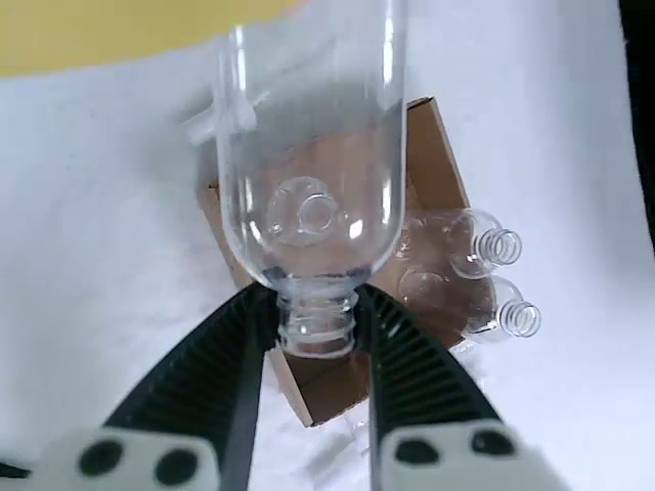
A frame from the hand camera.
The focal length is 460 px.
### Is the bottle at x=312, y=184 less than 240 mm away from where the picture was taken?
yes

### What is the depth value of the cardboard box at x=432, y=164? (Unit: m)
I'd say 0.300 m.

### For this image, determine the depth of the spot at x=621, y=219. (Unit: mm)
The camera is 400 mm from the spot at x=621, y=219.

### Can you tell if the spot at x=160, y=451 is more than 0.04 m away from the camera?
yes

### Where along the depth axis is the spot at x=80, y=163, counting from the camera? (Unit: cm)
The depth is 26.5 cm.

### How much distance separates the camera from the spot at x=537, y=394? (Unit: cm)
Depth: 38.8 cm.

